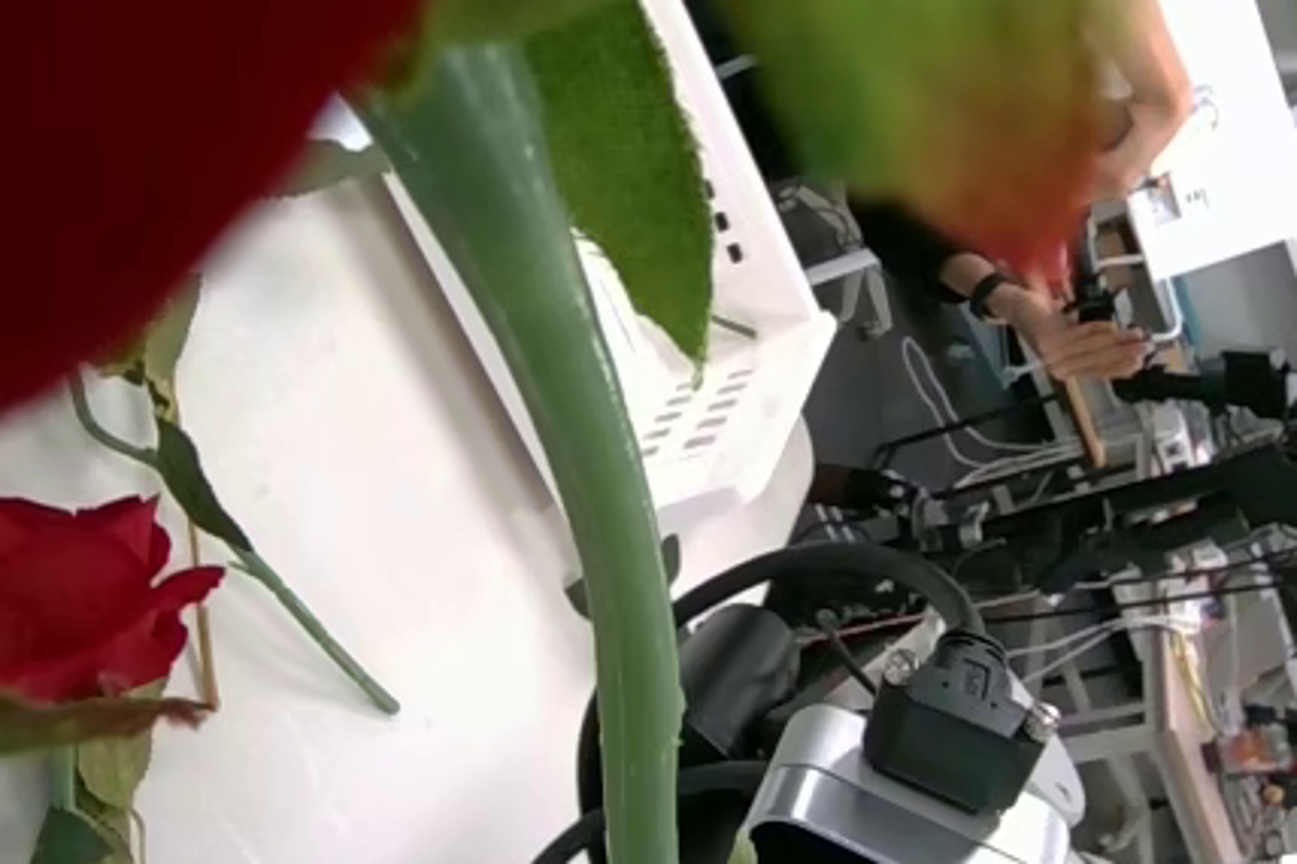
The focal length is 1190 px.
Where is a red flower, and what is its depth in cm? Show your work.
Location: (68, 601)
Endpoints: (112, 504), (112, 695)
Apparent size = 695 - 504 = 191 px
Actual size ≈ 5.7 cm
Depth = focal length * actual size / apparent size = 1190 * 5.7 / 191 = 35.5 cm
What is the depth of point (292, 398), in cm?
52.3
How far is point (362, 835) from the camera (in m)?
0.48
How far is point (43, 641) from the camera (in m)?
0.33
